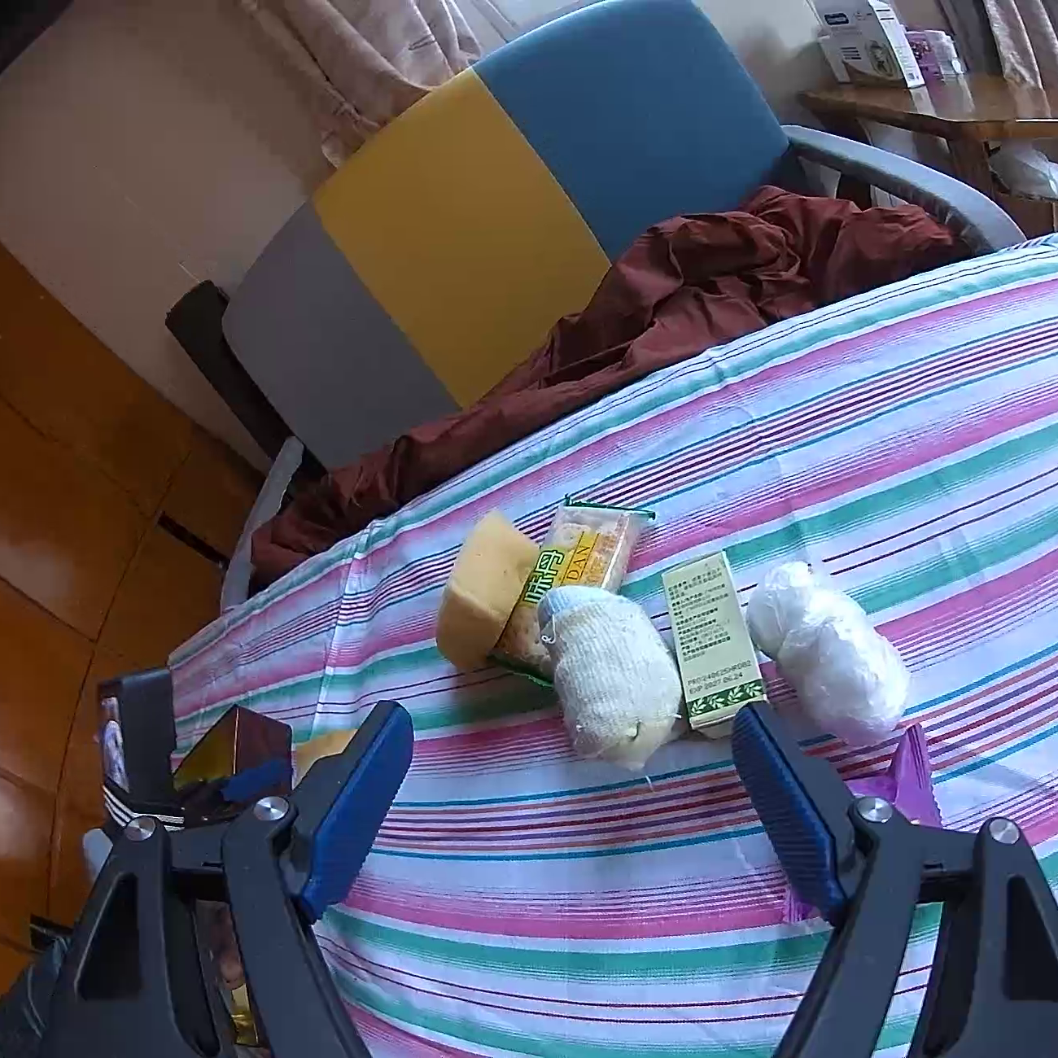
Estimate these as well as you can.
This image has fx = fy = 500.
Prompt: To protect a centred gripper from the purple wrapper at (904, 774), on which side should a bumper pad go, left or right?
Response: right

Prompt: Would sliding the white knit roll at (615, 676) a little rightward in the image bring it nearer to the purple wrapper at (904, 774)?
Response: yes

